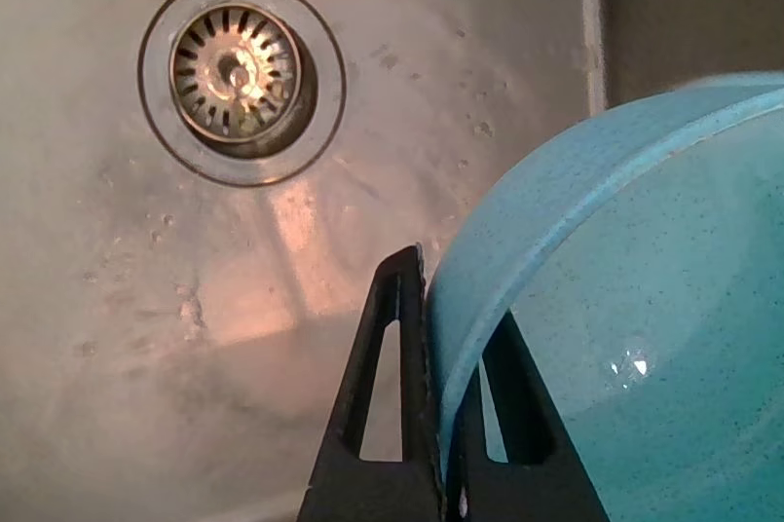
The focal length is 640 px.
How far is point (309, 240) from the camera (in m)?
0.368
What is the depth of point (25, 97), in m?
0.303
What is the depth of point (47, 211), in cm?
31.5
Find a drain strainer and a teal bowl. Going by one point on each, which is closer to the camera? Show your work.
Drain strainer: at (240, 41), depth ~ 33.2 cm
Teal bowl: at (725, 248), depth ~ 14.7 cm
Comparison: 14.7 < 33.2
Closer: teal bowl
